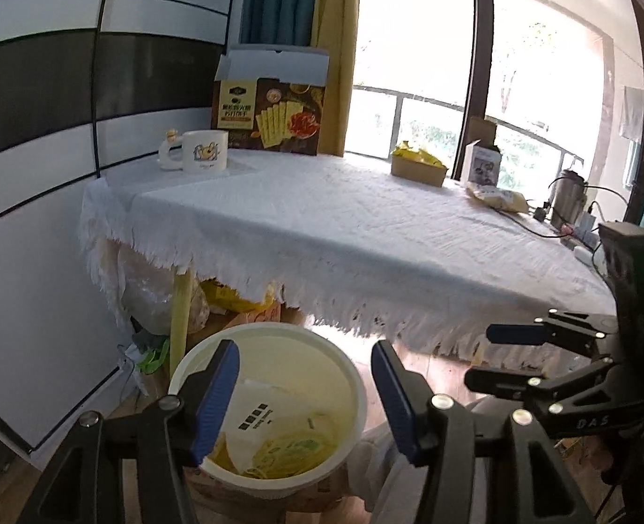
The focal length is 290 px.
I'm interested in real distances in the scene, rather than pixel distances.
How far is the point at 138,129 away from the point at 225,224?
1.822 ft

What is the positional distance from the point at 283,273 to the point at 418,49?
2491 millimetres

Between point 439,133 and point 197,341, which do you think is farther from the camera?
point 439,133

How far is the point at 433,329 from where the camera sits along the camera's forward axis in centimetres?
33.4

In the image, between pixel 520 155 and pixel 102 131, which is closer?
pixel 102 131

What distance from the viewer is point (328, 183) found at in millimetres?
558

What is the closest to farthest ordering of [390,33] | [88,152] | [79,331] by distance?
[88,152]
[79,331]
[390,33]

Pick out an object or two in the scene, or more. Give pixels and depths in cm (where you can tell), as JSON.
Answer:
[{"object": "packet", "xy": [495, 198], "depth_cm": 60.0}, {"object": "mug", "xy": [202, 151], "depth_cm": 50.5}, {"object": "snack box", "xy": [270, 110], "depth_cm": 74.4}, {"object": "small cardboard tray", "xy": [418, 169], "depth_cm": 70.7}, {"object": "cream plastic bin", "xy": [326, 364], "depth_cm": 37.6}, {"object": "kettle", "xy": [565, 199]}]

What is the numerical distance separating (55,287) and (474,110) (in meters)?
1.334

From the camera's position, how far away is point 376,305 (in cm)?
34.5

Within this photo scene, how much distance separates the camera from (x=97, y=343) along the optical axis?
62.6cm

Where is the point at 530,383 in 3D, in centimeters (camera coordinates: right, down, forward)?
(12.2, 6.8, 12.3)

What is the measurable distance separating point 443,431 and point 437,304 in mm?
275

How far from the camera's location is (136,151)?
25.23 inches

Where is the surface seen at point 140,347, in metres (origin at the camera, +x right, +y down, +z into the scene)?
(-0.535, 0.253, 0.706)

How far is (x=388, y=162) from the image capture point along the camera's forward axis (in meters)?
2.338

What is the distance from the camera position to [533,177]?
1.950 m

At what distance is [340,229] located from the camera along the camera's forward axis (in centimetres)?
36.9
